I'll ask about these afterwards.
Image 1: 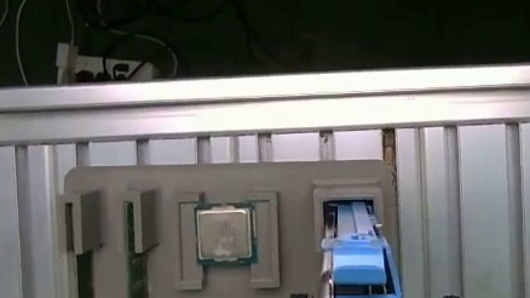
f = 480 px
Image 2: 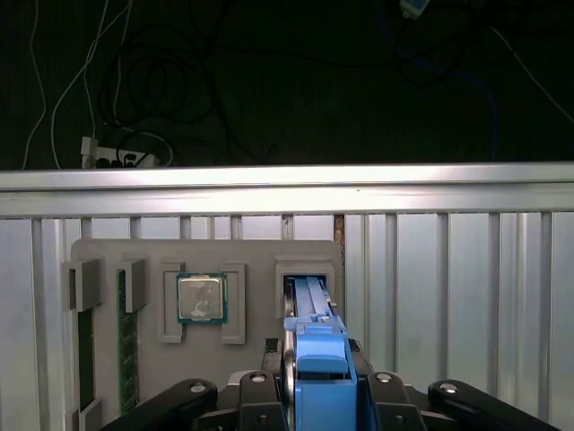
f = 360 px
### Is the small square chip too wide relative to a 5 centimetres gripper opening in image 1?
no

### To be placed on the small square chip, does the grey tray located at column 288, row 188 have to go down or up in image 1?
down

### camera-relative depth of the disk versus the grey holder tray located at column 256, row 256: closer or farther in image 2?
closer

